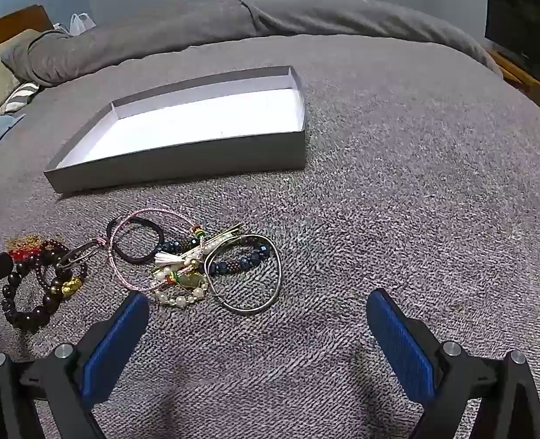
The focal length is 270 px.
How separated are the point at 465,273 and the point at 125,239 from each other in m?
0.256

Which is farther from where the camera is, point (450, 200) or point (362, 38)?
point (362, 38)

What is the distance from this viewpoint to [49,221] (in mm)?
222

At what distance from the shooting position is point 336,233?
17.4cm

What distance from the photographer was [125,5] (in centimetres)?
152.3

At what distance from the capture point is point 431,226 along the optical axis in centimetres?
17.3

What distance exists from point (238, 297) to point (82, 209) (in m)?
0.194

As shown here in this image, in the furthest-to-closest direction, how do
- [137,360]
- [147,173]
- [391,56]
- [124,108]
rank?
[391,56] > [124,108] > [147,173] > [137,360]

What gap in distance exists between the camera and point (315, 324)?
145mm

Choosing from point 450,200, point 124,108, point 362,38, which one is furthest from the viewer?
point 362,38

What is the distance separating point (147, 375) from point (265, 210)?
0.137 m

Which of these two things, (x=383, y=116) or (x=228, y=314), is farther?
(x=383, y=116)

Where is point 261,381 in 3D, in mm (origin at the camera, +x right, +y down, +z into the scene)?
(-3, 87, 128)

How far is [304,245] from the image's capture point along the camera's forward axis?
0.562ft

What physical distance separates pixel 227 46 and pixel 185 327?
68.2 centimetres

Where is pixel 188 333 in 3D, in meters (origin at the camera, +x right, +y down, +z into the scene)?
(-0.047, 0.067, 0.144)

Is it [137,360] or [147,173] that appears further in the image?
[147,173]

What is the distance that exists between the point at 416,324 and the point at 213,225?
0.150 meters

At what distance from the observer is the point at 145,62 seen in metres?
0.622

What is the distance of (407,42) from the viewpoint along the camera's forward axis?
1.846ft

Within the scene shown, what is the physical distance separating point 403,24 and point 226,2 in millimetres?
557

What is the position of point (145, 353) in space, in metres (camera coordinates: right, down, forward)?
(-0.073, 0.081, 0.136)

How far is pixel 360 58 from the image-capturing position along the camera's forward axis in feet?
1.484
